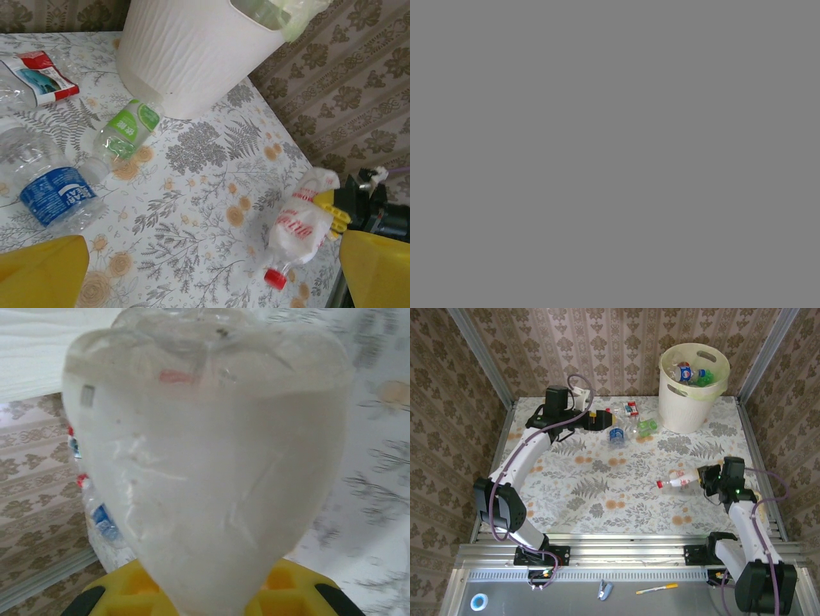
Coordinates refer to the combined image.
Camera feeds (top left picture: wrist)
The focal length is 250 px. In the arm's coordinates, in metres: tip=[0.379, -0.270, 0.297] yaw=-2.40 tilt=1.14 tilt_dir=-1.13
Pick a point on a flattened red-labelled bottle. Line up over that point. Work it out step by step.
Flattened red-labelled bottle: pixel (32, 73)
Going straight down, the gripper lands at: (83, 300)
Offset right in the picture: about -0.142 m
Offset up in the picture: about 0.260 m
Picture right, in the arm's axes = (cos(yaw), sin(yaw)) = (cos(-2.40), sin(-2.40)) = (-0.737, -0.675)
Picture up, in the arm's axes = (-sin(yaw), cos(yaw)) = (0.675, -0.737)
Move = offset right * picture right + offset up * picture up = -0.142 * (-0.737, -0.675) + 0.260 * (0.675, -0.737) = (0.280, -0.096) m
Target = tip + move = (0.379, -0.270) + (0.280, -0.096) = (0.659, -0.366) m
Distance to move = sqrt(0.280^2 + (-0.096)^2) = 0.296 m
Already lined up (within 0.02 m)? 0.296 >= 0.02, so no
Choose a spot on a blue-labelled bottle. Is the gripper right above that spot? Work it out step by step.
Blue-labelled bottle: pixel (56, 196)
Going straight down, the gripper lands at: (83, 300)
Offset right in the picture: about -0.062 m
Offset up in the picture: about 0.092 m
Picture right, in the arm's axes = (cos(yaw), sin(yaw)) = (cos(-2.40), sin(-2.40)) = (-0.737, -0.675)
Picture up, in the arm's axes = (-sin(yaw), cos(yaw)) = (0.675, -0.737)
Move = offset right * picture right + offset up * picture up = -0.062 * (-0.737, -0.675) + 0.092 * (0.675, -0.737) = (0.108, -0.026) m
Target = tip + move = (0.379, -0.270) + (0.108, -0.026) = (0.487, -0.296) m
Distance to move = sqrt(0.108^2 + (-0.026)^2) = 0.111 m
Lined up (within 0.02 m)? 0.111 >= 0.02, so no
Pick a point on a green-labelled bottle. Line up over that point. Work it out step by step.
Green-labelled bottle: pixel (128, 128)
Going straight down, the gripper lands at: (83, 300)
Offset right in the picture: about -0.003 m
Offset up in the picture: about 0.212 m
Picture right, in the arm's axes = (cos(yaw), sin(yaw)) = (cos(-2.40), sin(-2.40)) = (-0.737, -0.675)
Picture up, in the arm's axes = (-sin(yaw), cos(yaw)) = (0.675, -0.737)
Move = offset right * picture right + offset up * picture up = -0.003 * (-0.737, -0.675) + 0.212 * (0.675, -0.737) = (0.145, -0.154) m
Target = tip + move = (0.379, -0.270) + (0.145, -0.154) = (0.524, -0.424) m
Distance to move = sqrt(0.145^2 + (-0.154)^2) = 0.212 m
Already lined up (within 0.02 m)? 0.212 >= 0.02, so no
